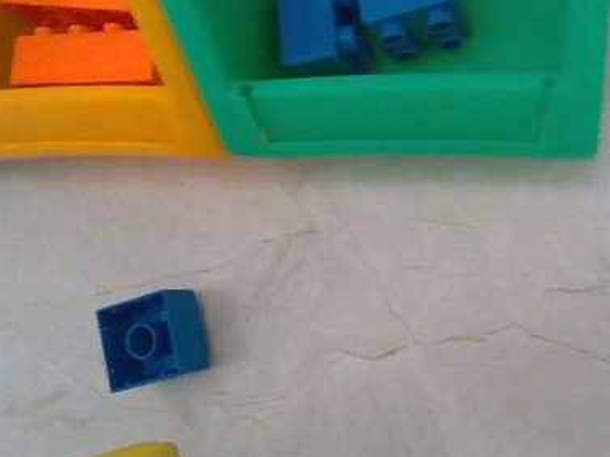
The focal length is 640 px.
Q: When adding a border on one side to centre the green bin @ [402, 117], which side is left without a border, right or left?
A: left
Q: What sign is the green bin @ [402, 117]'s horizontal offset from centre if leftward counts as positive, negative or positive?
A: negative
